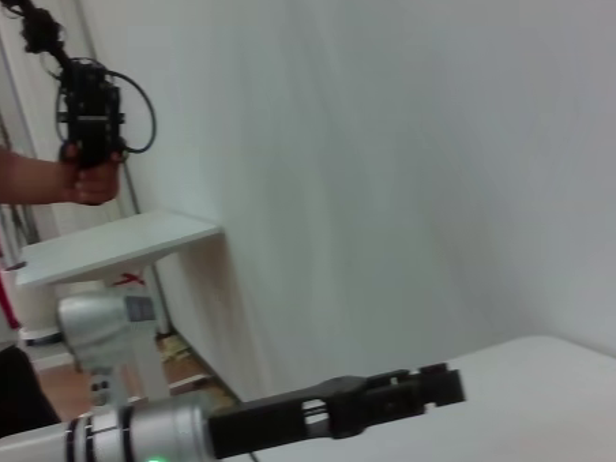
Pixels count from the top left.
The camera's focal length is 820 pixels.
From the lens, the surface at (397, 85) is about 104.4 cm away.
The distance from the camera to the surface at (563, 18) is 74.3 cm.
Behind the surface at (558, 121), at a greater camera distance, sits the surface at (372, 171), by 38.7 cm.
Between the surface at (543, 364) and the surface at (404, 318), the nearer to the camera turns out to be the surface at (543, 364).
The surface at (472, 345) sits 102.8 cm from the camera.
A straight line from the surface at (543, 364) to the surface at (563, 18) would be 32.1 cm long.
